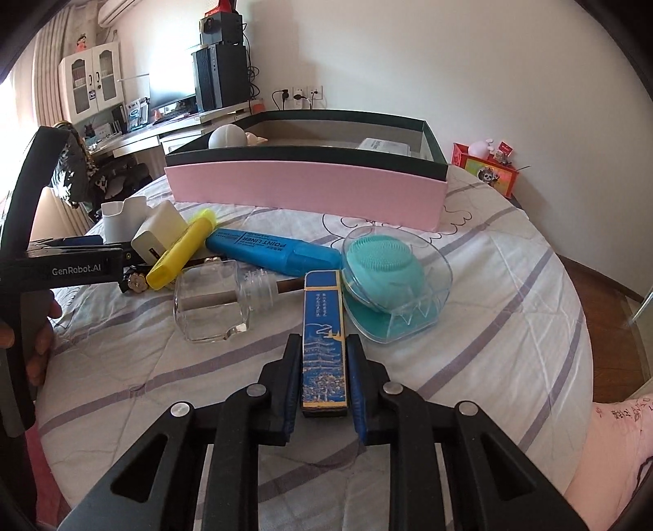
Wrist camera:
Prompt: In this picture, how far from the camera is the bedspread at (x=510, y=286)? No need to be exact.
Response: ~15 centimetres

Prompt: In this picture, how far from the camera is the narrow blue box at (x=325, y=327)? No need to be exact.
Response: ~11 centimetres

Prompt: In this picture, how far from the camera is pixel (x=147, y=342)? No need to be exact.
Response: ~12 centimetres

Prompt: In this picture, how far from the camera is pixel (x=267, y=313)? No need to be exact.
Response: ~14 centimetres

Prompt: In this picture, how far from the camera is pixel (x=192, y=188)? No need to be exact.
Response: ~23 centimetres

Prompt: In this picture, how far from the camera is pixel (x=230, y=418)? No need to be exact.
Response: ~6 centimetres

